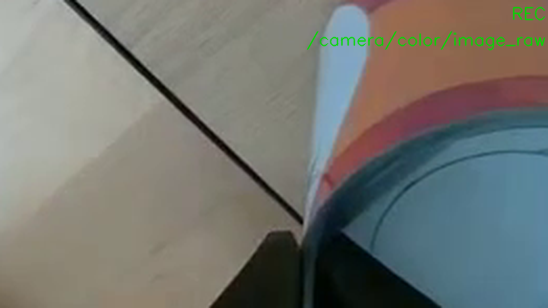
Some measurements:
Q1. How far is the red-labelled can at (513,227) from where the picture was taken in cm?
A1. about 11.2cm

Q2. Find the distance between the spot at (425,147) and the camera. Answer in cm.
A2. about 9.6cm

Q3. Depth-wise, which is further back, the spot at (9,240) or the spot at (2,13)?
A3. the spot at (9,240)

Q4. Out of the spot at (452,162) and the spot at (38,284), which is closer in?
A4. the spot at (452,162)

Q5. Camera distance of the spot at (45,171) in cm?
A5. about 27.4cm

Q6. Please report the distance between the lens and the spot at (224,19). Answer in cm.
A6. about 18.1cm

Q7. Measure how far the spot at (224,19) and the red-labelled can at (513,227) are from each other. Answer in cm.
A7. about 9.9cm

